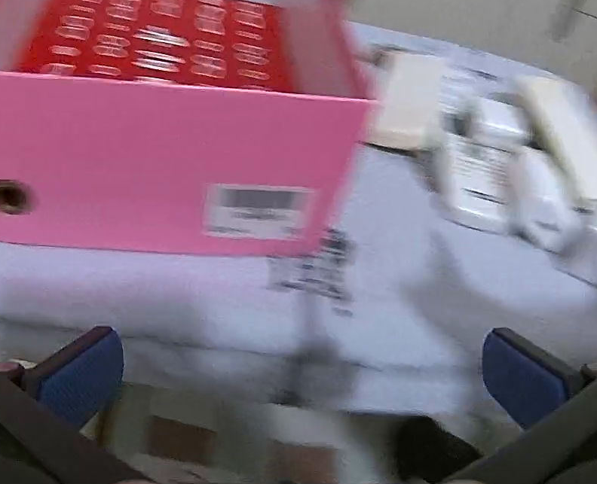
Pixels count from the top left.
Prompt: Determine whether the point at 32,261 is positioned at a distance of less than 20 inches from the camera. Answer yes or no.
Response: yes

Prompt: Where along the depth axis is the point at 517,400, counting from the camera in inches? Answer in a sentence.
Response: The depth is 4.7 inches.

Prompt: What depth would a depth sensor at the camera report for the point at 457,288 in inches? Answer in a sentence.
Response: It's about 13.3 inches away.

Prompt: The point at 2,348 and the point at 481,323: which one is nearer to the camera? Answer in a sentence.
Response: That's the point at 2,348.

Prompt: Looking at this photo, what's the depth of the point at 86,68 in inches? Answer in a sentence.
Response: I'd estimate 14.2 inches.

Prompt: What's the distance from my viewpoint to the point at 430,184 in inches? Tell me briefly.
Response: About 15.7 inches.

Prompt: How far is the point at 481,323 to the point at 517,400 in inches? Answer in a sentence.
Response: It's about 8.4 inches.

